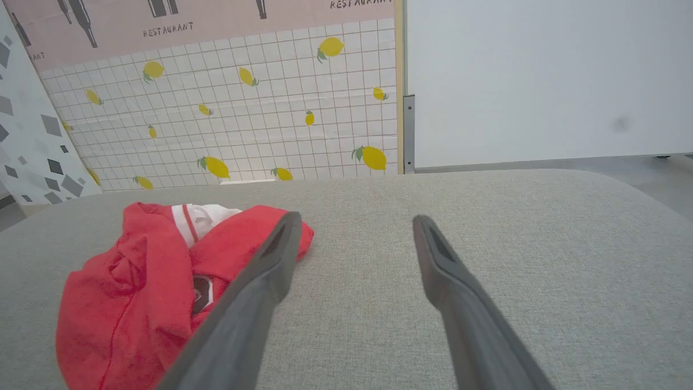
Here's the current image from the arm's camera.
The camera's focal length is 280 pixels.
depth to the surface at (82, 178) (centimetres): 112.8
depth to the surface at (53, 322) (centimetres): 24.9
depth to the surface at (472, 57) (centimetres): 94.1
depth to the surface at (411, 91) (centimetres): 101.1
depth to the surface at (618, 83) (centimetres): 92.7
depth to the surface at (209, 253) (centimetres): 22.8
